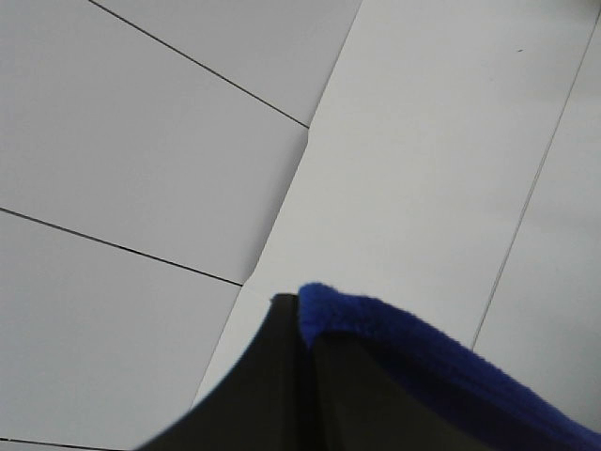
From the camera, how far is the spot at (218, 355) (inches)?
40.5 in
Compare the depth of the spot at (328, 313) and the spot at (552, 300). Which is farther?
the spot at (552, 300)
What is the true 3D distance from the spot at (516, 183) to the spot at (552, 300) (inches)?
6.1 in
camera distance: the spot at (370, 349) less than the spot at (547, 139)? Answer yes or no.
yes
